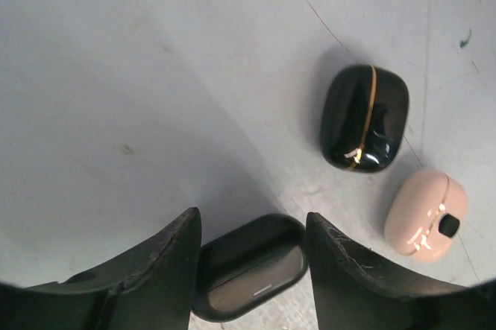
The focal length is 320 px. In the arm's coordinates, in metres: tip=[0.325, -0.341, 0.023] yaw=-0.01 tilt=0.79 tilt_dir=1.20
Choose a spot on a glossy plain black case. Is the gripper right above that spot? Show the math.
Glossy plain black case: pixel (253, 264)
Going straight down, the gripper lands at: (242, 210)
Error right in the picture ≈ -0.002 m
Error up in the picture ≈ -0.019 m
Picture right, in the arm's axes = (cos(yaw), sin(yaw)) = (cos(-0.01), sin(-0.01)) = (1.000, -0.010)
Picture up, in the arm's axes = (-sin(yaw), cos(yaw)) = (0.010, 1.000)
Move = error right × picture right + error up × picture up = -0.002 × (1.000, -0.010) + (-0.019) × (0.010, 1.000) = (-0.002, -0.019) m
Goal = tip + move = (0.325, -0.341) + (-0.002, -0.019) = (0.323, -0.360) m
Distance to move = √((-0.002)² + (-0.019)²) = 0.019 m
Lined up (within 0.02 m)? 0.019 < 0.02, so yes
